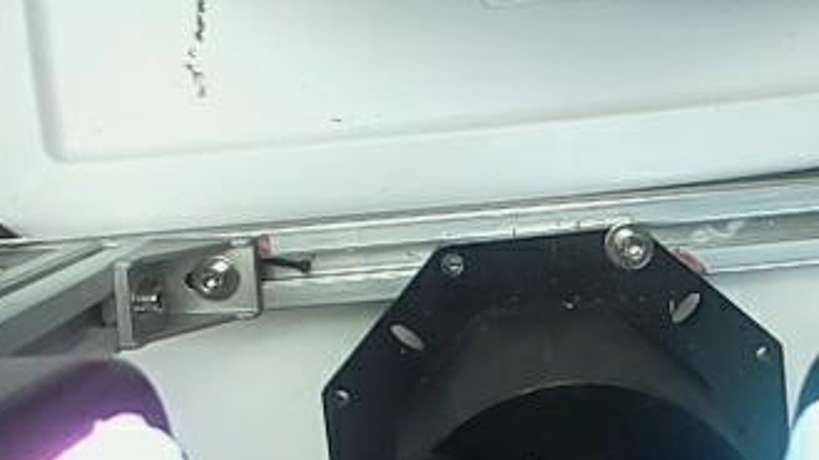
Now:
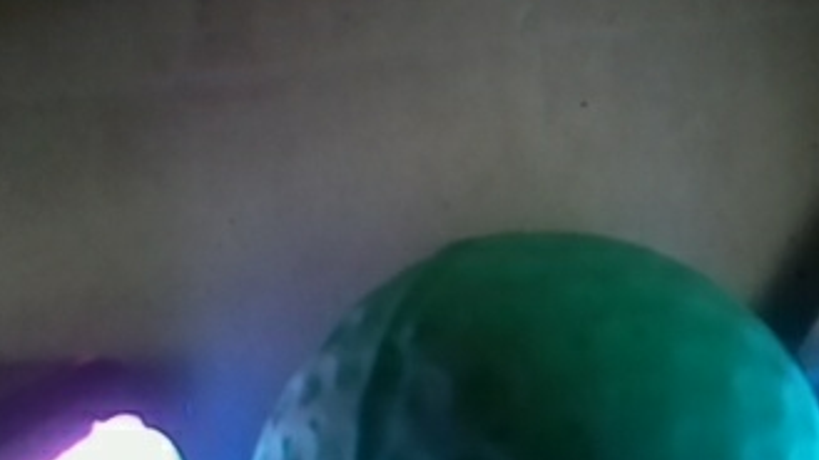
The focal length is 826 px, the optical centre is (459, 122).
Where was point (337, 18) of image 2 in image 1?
out of view
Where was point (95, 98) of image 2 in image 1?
out of view
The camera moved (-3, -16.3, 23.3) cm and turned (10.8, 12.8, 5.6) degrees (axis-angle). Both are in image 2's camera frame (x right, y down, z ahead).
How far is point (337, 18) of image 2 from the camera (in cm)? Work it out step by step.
Match in image 1: out of view, so can't triangulate
Depth ≈ 8.1 cm
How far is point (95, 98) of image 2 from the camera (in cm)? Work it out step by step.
Match in image 1: out of view, so can't triangulate
Depth ≈ 7.8 cm
